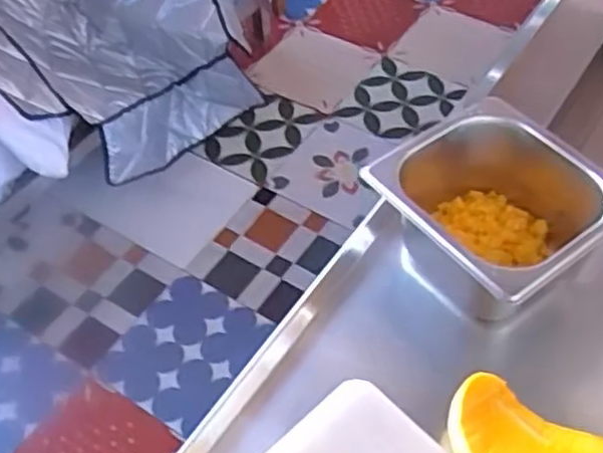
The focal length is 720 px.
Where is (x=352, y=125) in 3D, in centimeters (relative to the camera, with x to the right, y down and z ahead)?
(14.6, -28.9, 205.1)

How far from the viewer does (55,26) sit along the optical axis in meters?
1.879

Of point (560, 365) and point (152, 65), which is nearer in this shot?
point (560, 365)

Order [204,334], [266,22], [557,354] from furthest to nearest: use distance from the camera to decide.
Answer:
[266,22], [204,334], [557,354]

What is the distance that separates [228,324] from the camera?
1.631m

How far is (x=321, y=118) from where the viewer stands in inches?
81.80

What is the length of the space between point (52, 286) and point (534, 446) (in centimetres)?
146.8

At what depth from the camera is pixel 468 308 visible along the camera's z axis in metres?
0.637

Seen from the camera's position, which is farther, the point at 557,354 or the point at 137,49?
the point at 137,49

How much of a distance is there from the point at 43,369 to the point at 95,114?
571mm

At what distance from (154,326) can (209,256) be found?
9.10 inches

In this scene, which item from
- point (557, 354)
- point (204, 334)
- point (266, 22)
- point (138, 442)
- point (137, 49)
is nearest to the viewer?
point (557, 354)

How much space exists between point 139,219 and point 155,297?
268mm

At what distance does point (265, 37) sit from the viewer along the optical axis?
2.336m

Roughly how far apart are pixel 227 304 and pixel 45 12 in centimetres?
90.9

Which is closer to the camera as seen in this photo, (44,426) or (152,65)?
(44,426)

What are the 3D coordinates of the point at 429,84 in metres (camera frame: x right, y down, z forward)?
(0.381, -0.420, 2.130)

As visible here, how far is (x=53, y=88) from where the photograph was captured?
1585 mm

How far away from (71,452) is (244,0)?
4.689 feet

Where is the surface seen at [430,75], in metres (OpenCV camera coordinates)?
(0.388, -0.451, 2.150)

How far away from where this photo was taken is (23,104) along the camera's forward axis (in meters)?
1.470

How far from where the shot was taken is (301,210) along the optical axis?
72.22 inches

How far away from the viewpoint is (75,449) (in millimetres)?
1437
